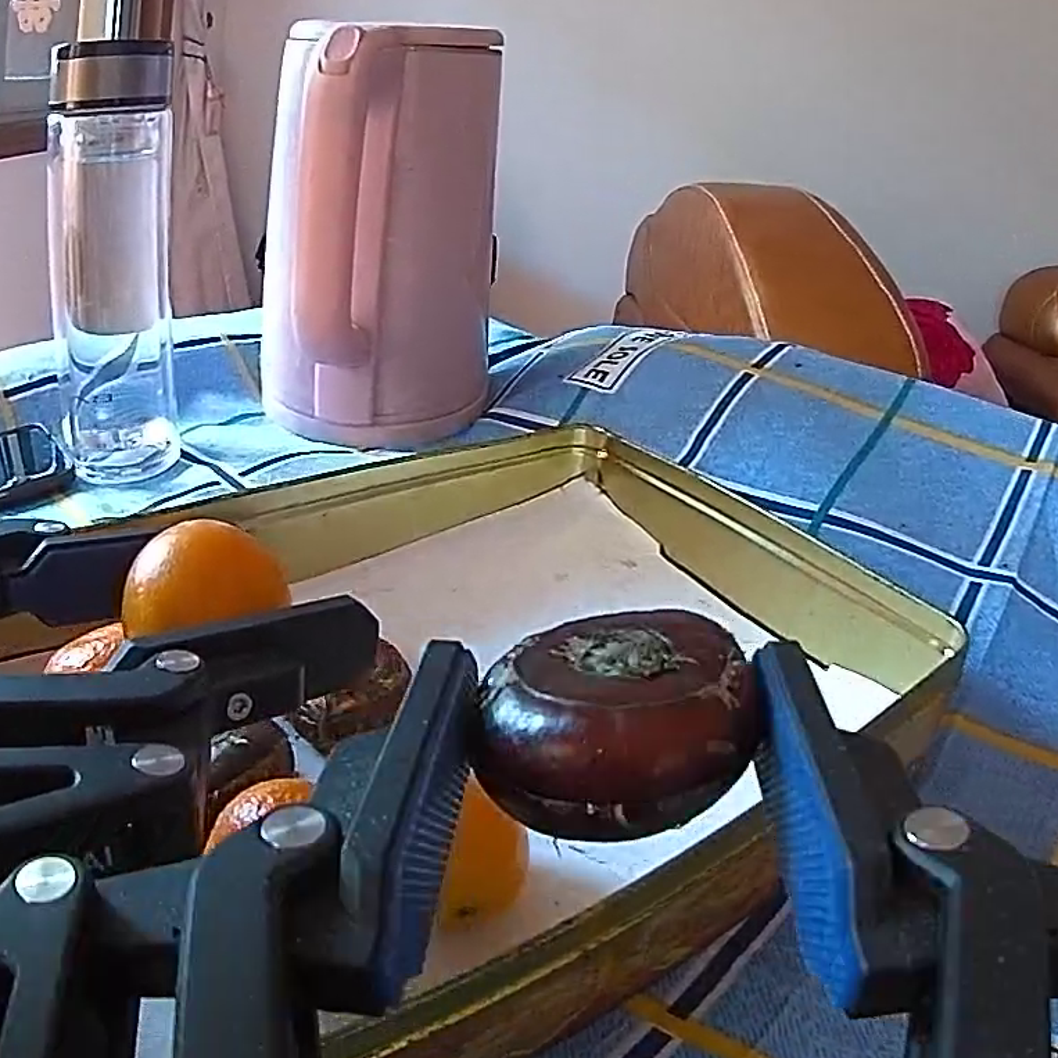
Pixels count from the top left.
Operator: Approaching the dark brown round fruit located at x=614, y=725 to sweep it over to the pink jug: come at it from the right or left, in camera terms? Return JSON.
Robot: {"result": "right"}
Operator: Suppose both were swapped for identical balls at the same spots. Which ball would appear larger, the dark brown round fruit located at x=614, y=725 or the pink jug? Return JSON.
Robot: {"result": "the dark brown round fruit"}
Operator: If a text caption were centered exactly between the pink jug and the dark brown round fruit located at x=614, y=725, on which side of the caption would the pink jug be: right or left? Return JSON.
Robot: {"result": "left"}
Operator: Sliding a ruler held flat across the picture from its bottom edge upward, which of the dark brown round fruit located at x=614, y=725 or the pink jug does the ruler reach first? Return JSON.
Robot: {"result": "the dark brown round fruit"}
